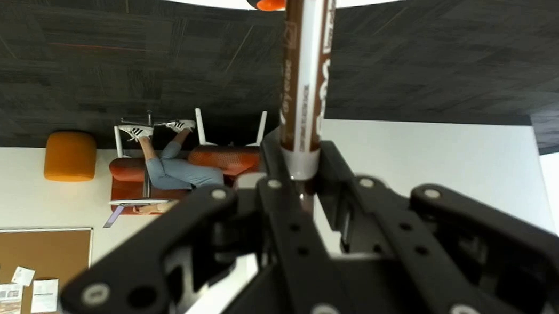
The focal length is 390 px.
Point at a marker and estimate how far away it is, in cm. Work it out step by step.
Pixel: (313, 77)
Edge pixels: (284, 53), (329, 55)
Size in the image = sqrt((329 - 284)^2 + (55 - 53)^2) = 45 px
True size: about 1.5 cm
Distance = focal length * true size / size in the image = 390 * 1.5 / 45 = 13.0 cm
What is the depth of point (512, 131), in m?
4.124
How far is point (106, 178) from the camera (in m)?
3.964
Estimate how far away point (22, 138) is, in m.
3.865
